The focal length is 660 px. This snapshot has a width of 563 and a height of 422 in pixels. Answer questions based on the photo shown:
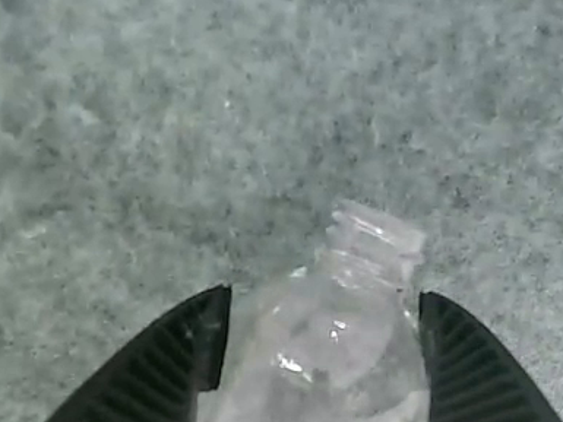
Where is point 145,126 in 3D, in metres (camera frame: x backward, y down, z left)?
(-0.129, -0.016, 0.026)

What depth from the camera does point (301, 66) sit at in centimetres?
13.1

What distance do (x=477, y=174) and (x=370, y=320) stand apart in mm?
40

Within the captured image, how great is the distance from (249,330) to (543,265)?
0.072 metres

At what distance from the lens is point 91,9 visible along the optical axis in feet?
0.398

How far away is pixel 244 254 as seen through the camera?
140 mm

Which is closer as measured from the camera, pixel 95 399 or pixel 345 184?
pixel 95 399

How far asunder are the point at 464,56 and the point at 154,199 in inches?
2.77

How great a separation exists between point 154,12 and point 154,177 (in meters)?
0.031

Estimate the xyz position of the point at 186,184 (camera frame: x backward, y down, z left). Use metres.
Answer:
(-0.133, -0.005, 0.019)

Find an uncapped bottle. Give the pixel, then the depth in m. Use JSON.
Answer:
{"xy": [315, 396], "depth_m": 0.143}

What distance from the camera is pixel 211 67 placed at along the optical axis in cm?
12.8

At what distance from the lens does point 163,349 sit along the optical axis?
0.353 ft

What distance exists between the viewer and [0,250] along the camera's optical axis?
5.16 inches

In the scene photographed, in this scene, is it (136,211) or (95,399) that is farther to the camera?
(136,211)

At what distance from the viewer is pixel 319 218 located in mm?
140

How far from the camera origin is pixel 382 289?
138 mm
